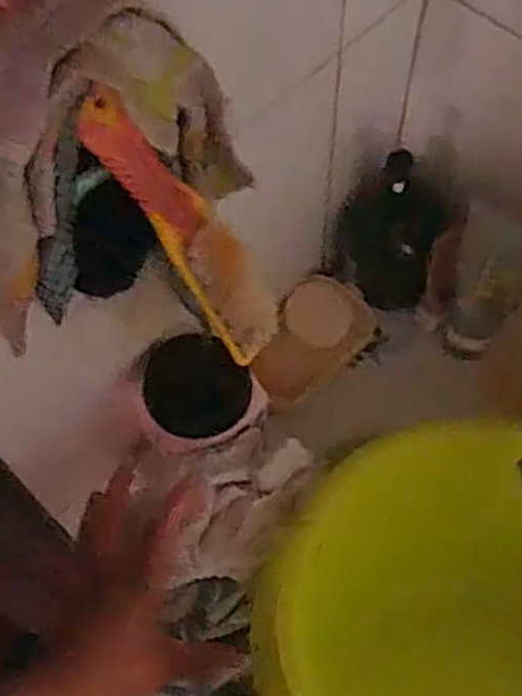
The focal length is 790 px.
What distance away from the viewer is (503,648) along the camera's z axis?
66.2 centimetres

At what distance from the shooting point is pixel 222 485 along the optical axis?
529 millimetres

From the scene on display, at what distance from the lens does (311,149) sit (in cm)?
58.0

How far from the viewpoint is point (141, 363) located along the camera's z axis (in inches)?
22.45

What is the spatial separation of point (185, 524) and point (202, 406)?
11.9cm

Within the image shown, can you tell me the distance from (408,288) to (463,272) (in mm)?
66

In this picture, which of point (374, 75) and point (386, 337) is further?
point (386, 337)

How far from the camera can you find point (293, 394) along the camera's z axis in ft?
2.118

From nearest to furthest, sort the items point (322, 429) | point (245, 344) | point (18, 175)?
point (18, 175)
point (245, 344)
point (322, 429)

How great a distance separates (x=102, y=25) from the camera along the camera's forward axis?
0.305 m

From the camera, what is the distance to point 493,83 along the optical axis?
56.8cm

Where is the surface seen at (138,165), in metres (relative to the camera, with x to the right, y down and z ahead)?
(-0.056, -0.081, 0.361)

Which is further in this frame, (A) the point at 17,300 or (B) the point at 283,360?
(B) the point at 283,360

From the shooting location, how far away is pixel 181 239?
374mm

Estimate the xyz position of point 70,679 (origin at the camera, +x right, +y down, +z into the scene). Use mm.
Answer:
(-113, 197, 443)

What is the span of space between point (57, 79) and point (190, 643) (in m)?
0.390

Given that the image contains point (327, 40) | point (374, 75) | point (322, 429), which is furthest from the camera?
point (322, 429)

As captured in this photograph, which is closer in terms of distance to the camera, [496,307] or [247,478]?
[247,478]

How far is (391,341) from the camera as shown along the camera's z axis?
718 millimetres

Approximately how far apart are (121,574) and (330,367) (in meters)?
0.265

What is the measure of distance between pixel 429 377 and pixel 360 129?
235mm

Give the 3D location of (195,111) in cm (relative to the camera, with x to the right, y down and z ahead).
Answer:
(-3.2, -11.1, 38.3)

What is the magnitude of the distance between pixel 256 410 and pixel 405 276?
0.190 metres
